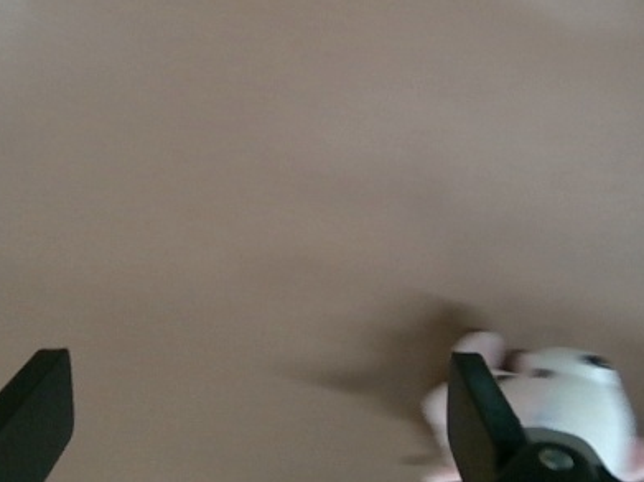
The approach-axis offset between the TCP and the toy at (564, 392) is 28 centimetres.
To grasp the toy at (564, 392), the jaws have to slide right.
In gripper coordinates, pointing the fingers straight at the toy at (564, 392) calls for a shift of 20 centimetres to the right and 14 centimetres down.
